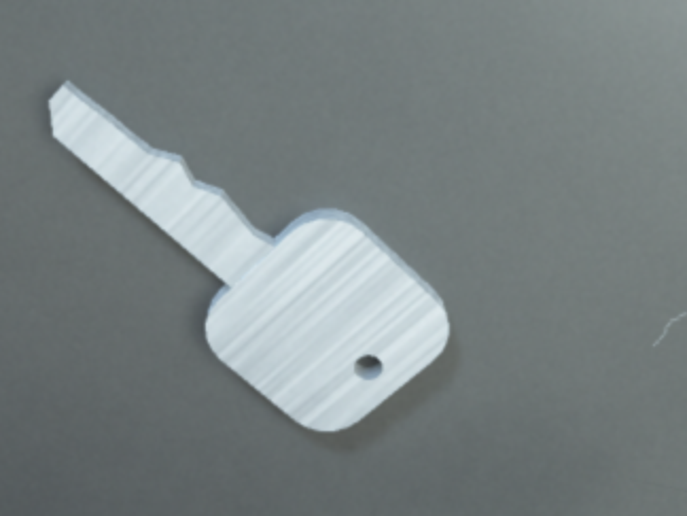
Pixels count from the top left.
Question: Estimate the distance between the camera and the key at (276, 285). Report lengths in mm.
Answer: Somewhere near 127 mm.

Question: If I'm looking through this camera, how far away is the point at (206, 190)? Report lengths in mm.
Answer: 122 mm, roughly.

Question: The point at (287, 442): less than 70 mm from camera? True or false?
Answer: False

